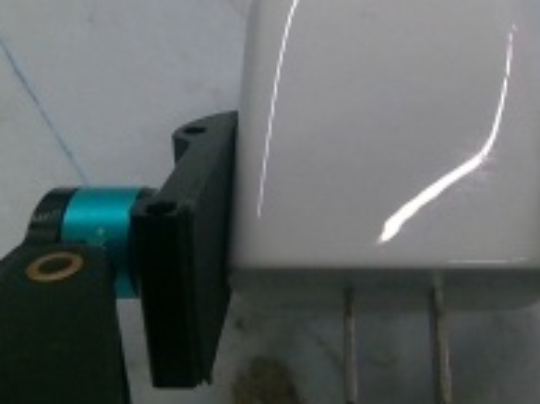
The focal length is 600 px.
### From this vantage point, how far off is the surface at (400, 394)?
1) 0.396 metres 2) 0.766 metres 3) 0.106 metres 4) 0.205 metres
3)

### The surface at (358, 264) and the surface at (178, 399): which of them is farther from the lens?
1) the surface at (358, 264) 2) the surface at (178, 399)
2)

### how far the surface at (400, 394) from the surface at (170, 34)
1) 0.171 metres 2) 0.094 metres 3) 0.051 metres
2)

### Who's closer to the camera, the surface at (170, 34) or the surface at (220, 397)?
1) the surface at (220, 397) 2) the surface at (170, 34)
1)

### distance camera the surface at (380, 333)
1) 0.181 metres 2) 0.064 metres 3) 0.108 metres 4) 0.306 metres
3)

